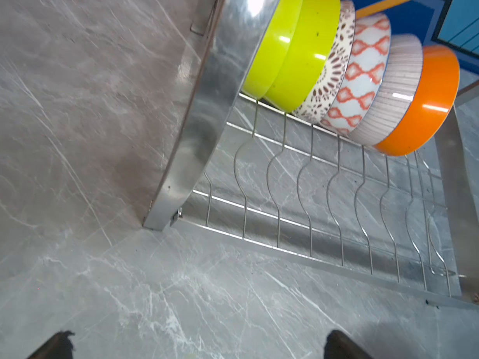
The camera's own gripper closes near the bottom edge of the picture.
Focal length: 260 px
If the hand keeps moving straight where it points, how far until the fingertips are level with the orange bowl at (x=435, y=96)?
207mm
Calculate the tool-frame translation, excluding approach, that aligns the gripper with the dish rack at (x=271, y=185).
88mm to the right / 45mm down
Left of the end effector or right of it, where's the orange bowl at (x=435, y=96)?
Right
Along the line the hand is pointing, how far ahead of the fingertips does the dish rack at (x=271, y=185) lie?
232mm
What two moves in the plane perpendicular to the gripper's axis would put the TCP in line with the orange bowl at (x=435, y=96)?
230mm to the right / 56mm up
